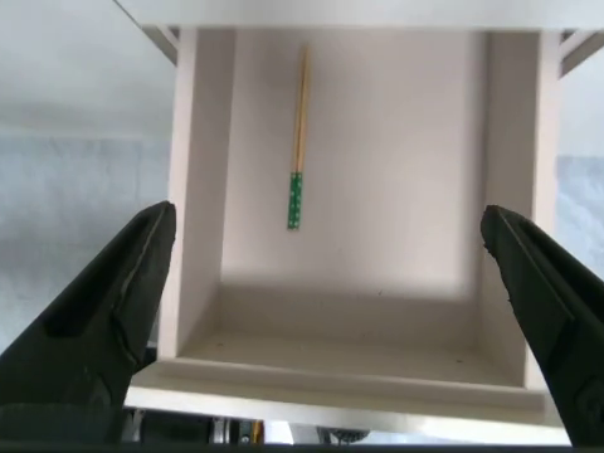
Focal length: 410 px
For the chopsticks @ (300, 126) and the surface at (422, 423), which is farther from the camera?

Ranking the chopsticks @ (300, 126) and the surface at (422, 423) by depth, the farther comes out as the chopsticks @ (300, 126).

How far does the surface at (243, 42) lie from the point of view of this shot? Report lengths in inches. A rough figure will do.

From the lens, the surface at (243, 42) is about 21 inches away.

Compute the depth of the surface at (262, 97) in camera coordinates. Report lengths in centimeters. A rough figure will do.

From where the picture was taken, the surface at (262, 97) is about 53 centimeters away.

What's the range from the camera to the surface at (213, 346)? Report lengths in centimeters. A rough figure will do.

Measured from the camera, the surface at (213, 346) is 43 centimeters away.

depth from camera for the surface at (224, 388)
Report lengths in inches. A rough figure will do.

The camera sees the surface at (224, 388) at a depth of 14 inches.

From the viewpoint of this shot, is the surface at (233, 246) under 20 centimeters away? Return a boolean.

false

